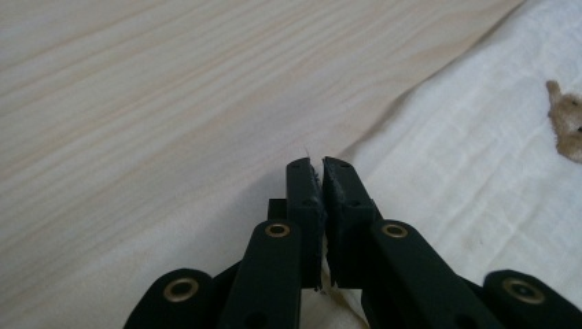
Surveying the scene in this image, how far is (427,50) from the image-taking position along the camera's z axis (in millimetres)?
150

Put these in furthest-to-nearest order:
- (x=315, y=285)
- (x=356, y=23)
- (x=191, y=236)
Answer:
(x=356, y=23)
(x=191, y=236)
(x=315, y=285)

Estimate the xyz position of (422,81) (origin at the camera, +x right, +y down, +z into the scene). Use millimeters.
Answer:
(63, -40, 142)

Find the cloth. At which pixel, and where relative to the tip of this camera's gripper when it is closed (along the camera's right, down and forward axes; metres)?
(481, 170), offset (0.070, -0.005, 0.011)

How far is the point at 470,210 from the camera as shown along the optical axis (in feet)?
0.385

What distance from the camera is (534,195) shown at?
0.396 feet

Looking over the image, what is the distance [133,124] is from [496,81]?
6.69 inches

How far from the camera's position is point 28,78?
0.136 m

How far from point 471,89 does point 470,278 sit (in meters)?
0.087

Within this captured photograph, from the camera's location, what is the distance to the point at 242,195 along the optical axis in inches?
4.60

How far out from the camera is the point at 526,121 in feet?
0.443

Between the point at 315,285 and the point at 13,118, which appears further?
the point at 13,118

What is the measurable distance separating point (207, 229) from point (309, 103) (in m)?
0.069

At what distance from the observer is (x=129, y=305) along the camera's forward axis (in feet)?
0.329

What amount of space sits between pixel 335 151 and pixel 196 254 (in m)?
0.068

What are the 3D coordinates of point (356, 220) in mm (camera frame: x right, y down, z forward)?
(16, 14, 75)

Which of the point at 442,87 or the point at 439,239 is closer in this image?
the point at 439,239

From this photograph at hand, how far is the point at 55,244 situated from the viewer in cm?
10.7
